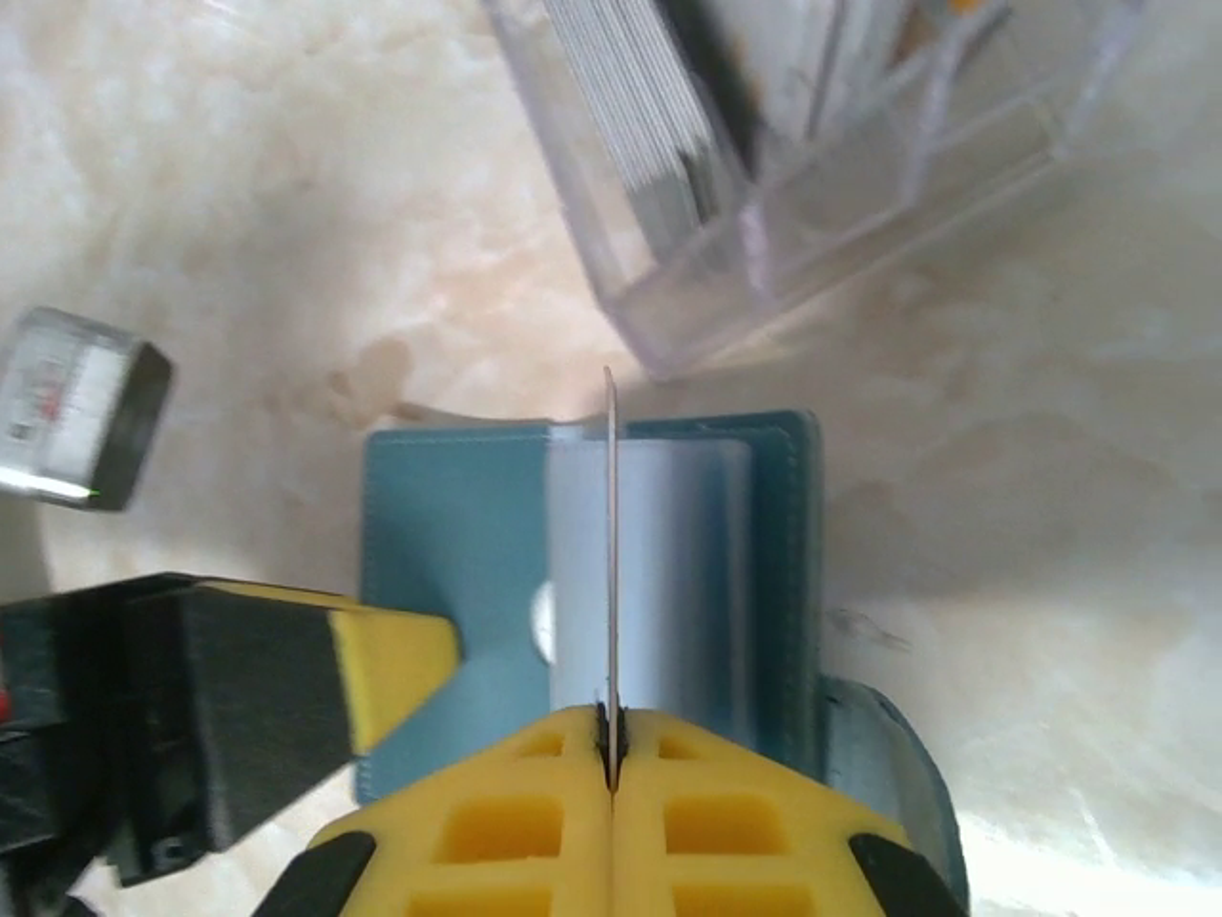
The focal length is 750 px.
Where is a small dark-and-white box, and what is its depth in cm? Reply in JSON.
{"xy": [77, 411], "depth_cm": 16.6}
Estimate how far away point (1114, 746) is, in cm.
13.3
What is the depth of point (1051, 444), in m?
0.14
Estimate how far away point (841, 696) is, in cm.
11.8
